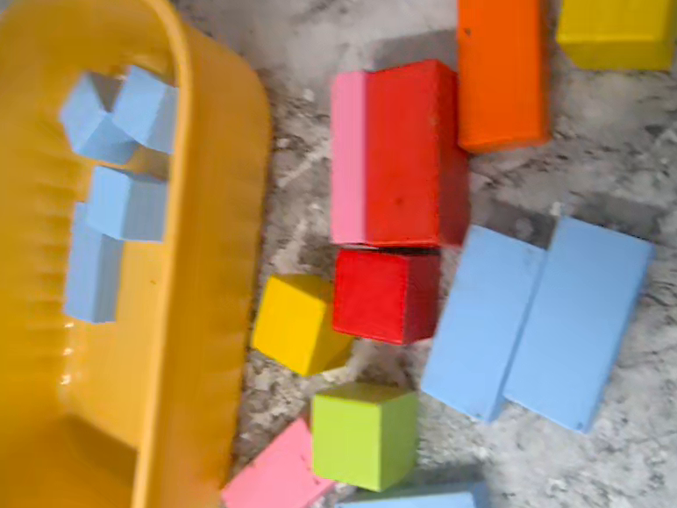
The overall length of the blue block @ (596, 262) works out to 60 mm.
The blue block @ (596, 262) has a depth from the camera of 187 mm.
